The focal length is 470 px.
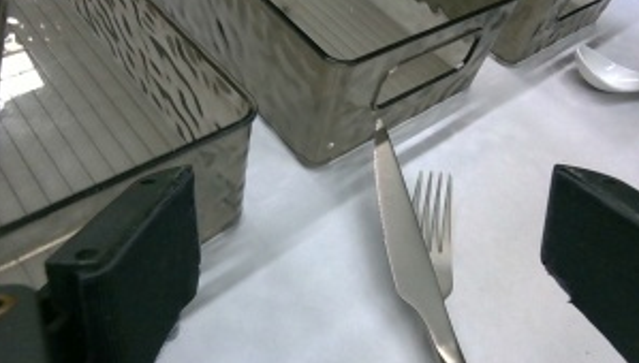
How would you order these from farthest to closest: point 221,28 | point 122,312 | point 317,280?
point 221,28, point 317,280, point 122,312

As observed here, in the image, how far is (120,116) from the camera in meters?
0.253

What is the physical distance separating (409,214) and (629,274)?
0.492ft

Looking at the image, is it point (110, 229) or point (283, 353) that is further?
point (283, 353)

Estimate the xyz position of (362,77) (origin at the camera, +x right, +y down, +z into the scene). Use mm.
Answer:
(20, -48, 211)

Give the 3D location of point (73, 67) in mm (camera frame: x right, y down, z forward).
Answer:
(-142, -66, 268)

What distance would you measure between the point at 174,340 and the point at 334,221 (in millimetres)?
92

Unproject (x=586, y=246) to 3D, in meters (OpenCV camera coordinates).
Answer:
(0.049, 0.012, 0.083)

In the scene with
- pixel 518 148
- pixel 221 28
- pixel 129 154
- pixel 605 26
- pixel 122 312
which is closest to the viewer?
pixel 122 312

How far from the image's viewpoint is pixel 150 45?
0.223 m

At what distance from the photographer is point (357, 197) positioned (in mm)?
250

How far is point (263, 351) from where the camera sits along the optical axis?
0.196m

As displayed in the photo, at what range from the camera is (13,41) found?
27.3cm

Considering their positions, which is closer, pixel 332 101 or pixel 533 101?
pixel 332 101

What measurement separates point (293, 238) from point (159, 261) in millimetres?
152

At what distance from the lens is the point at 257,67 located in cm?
24.6

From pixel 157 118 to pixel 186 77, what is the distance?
0.191 ft

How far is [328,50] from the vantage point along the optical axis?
12.48 inches

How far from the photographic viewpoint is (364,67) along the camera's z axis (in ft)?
0.668

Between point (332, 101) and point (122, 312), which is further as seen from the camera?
point (332, 101)

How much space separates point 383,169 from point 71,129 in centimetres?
16.3

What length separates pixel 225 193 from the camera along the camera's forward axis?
0.649 feet

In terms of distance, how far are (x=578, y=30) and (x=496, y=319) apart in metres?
0.302
